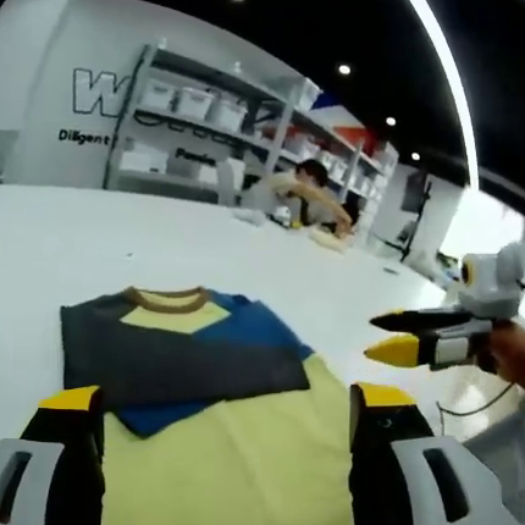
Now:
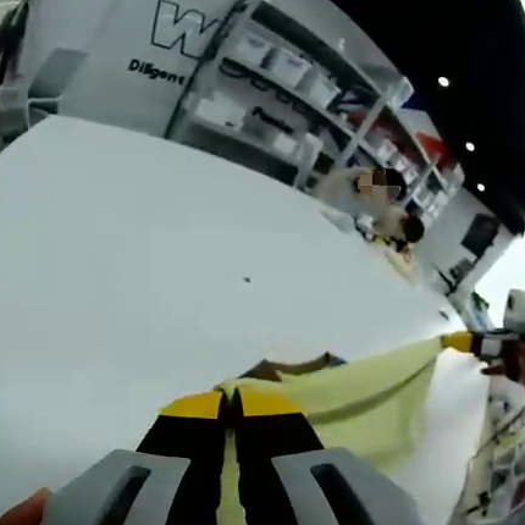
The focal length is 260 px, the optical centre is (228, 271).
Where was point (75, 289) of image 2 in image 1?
[13, 267]
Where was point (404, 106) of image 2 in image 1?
[315, 106]
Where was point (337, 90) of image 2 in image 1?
[244, 111]
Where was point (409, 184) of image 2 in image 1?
[340, 177]
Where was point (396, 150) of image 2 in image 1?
[318, 149]
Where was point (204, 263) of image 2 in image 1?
[101, 249]
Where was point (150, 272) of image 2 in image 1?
[61, 256]
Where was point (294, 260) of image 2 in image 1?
[185, 243]
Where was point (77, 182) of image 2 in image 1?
[18, 221]
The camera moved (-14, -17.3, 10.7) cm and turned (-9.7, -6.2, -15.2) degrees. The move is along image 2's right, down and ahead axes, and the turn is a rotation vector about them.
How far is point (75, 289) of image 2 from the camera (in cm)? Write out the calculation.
In image 1: (13, 267)
Lens distortion: too large to triangulate
Estimated depth ≈ 24.0 cm
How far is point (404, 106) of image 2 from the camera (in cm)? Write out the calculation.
In image 1: (315, 106)
Lens distortion: too large to triangulate
Estimated depth ≈ 249.1 cm
